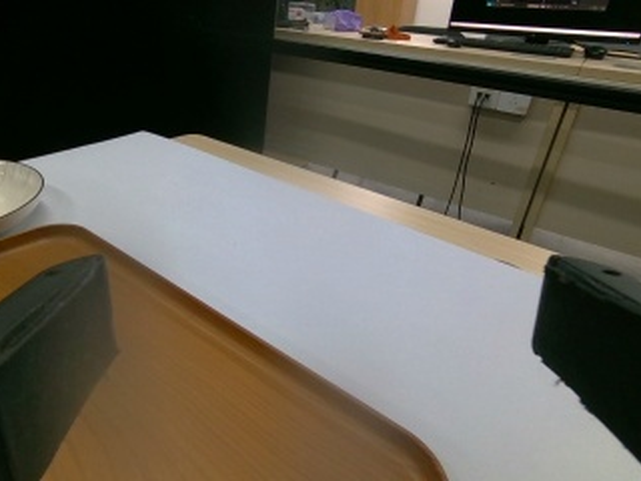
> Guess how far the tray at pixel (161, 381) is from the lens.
24.8 centimetres.
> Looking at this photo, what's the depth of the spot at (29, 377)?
5.7 centimetres.
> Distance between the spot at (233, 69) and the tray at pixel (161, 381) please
122.1 centimetres.
